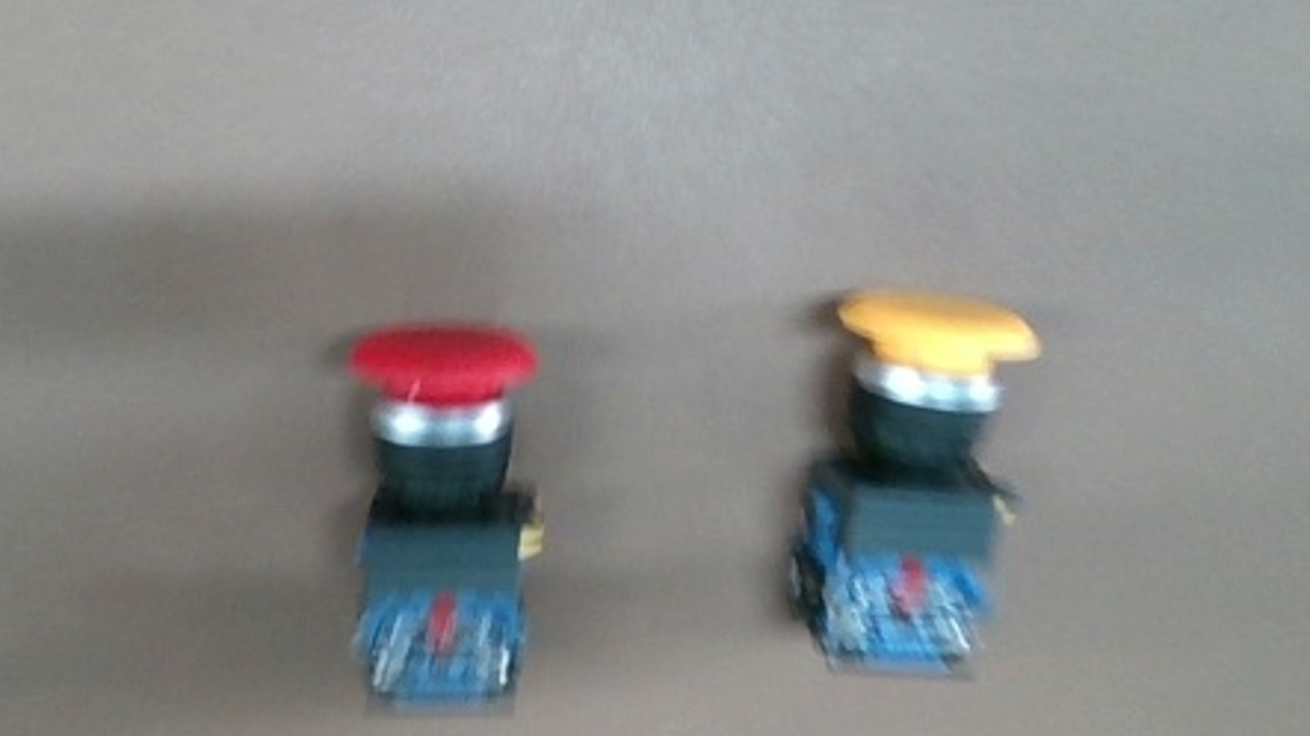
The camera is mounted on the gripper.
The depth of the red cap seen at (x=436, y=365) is 9 inches.
